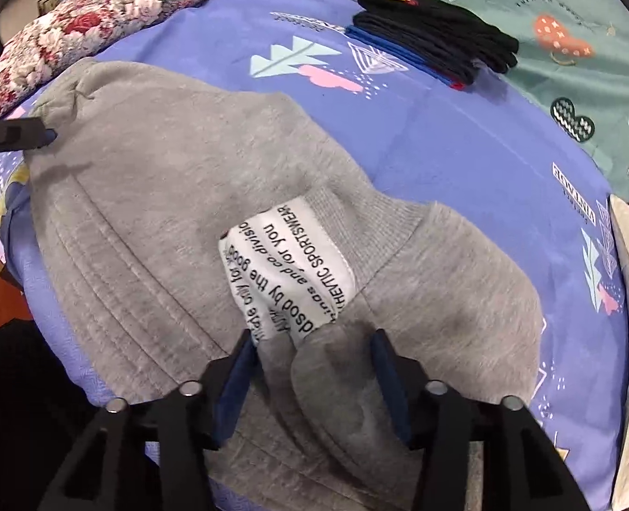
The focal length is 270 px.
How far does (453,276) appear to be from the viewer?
12.5cm

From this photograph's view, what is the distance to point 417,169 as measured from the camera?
0.813ft

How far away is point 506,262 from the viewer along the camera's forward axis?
12.9cm

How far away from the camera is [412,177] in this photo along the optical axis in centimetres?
24.1

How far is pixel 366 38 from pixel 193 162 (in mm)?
400

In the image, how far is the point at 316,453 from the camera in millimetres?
92

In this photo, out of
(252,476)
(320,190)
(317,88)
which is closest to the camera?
(252,476)

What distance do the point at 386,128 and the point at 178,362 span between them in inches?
11.27

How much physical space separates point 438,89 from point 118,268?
0.458m

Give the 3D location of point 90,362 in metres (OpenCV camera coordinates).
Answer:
(-0.101, 0.047, 0.084)

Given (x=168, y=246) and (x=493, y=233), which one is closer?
(x=168, y=246)

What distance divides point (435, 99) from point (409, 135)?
132mm

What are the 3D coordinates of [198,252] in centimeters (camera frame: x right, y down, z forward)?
(-5.9, -0.2, 13.1)

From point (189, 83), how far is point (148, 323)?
22.6 centimetres

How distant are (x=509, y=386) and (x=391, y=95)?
0.349 metres

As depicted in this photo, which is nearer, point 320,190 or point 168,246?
point 168,246

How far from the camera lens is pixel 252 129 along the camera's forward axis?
0.600 feet

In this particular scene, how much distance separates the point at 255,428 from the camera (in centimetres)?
9.4

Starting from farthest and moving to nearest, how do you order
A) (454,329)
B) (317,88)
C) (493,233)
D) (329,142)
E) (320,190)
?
(317,88)
(493,233)
(329,142)
(320,190)
(454,329)

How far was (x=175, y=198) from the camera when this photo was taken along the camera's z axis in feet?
0.473

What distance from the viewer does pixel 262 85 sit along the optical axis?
10.72 inches

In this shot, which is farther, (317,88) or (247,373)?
(317,88)

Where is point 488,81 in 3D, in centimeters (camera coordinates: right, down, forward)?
(35.2, -36.2, 38.6)
